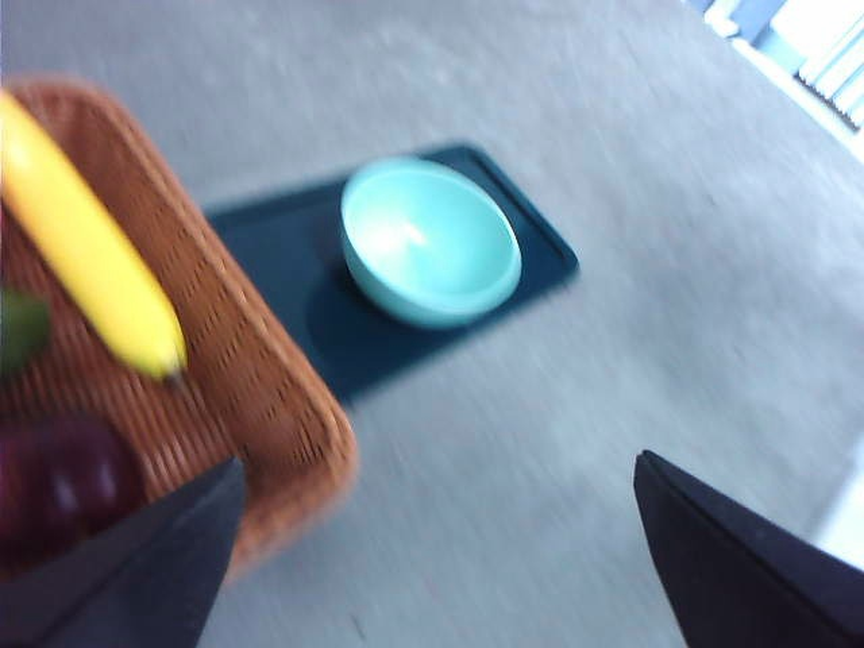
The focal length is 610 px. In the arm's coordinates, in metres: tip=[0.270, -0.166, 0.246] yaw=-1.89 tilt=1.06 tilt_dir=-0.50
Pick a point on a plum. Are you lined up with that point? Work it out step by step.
Plum: at (61, 478)
Going straight down, the gripper lands: below the image
Gap right in the image ≈ -0.110 m
Gap up in the image ≈ 0.050 m
Image right, in the arm's axes = (cos(yaw), sin(yaw)) = (cos(-1.89), sin(-1.89)) = (-0.314, -0.949)
Image up, in the arm's axes = (-sin(yaw), cos(yaw)) = (0.949, -0.314)
Move = gap right × image right + gap up × image up = -0.110 × (-0.314, -0.949) + 0.050 × (0.949, -0.314) = (0.082, 0.089) m
Target = tip + move = (0.270, -0.166) + (0.082, 0.089) = (0.352, -0.077) m
Distance to move = √(0.082² + 0.089²) = 0.121 m
Lined up (within 0.02 m)? 0.121 ≥ 0.02, so no
